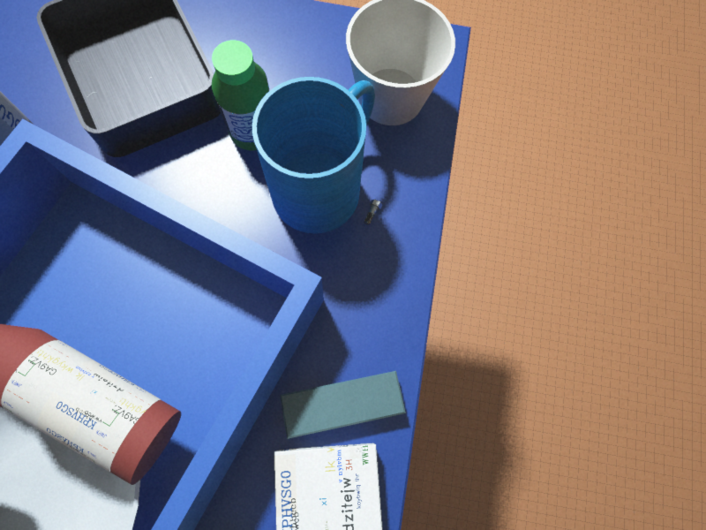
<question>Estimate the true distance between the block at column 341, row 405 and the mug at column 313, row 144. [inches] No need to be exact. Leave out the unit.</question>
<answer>9</answer>
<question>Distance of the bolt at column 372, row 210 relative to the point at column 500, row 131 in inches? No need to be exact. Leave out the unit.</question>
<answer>34</answer>
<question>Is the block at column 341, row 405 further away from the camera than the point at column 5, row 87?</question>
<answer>no</answer>
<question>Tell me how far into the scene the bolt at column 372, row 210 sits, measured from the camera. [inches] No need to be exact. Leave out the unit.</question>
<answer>18</answer>
